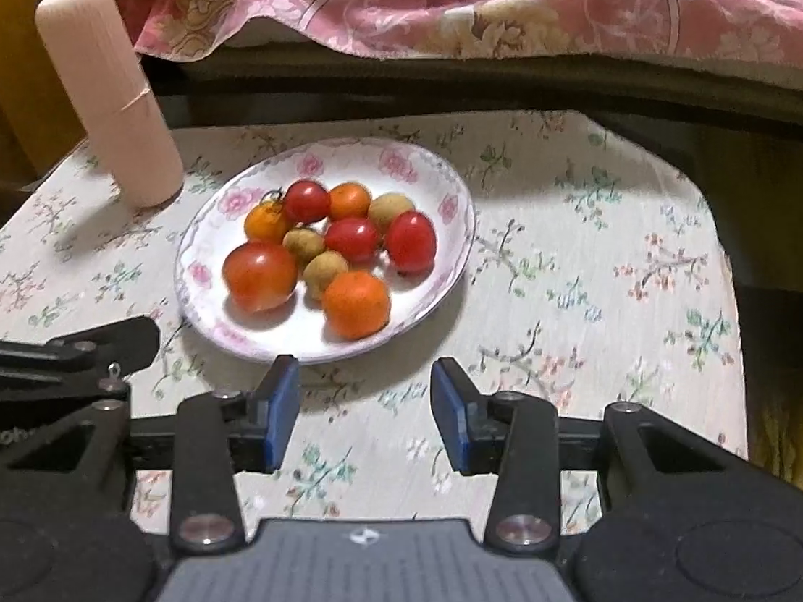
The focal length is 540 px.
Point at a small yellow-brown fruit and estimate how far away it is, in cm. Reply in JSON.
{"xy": [328, 265], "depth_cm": 30.2}
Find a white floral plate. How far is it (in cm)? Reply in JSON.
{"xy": [380, 164], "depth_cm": 36.8}
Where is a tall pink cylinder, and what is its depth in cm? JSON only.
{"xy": [78, 20], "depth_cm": 30.3}
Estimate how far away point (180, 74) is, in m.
0.45
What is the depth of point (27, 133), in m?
0.72
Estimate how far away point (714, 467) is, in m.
0.06
